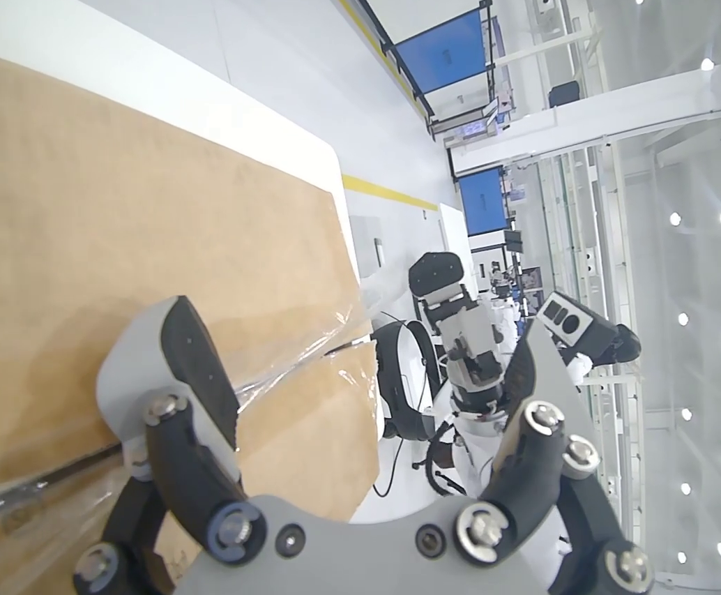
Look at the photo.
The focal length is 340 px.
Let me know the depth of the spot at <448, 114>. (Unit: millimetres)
5384
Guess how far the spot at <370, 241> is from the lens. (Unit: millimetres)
2448
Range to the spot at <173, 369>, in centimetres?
8.1
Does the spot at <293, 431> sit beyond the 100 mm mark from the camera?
yes
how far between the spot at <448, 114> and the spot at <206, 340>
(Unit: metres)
6.237
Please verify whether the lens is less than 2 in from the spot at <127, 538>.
no
